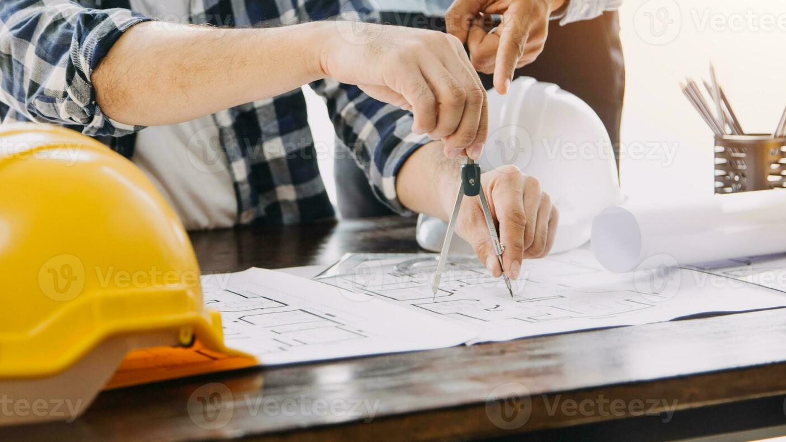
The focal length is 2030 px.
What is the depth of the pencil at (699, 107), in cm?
222.4
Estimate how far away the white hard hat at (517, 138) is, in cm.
197.4
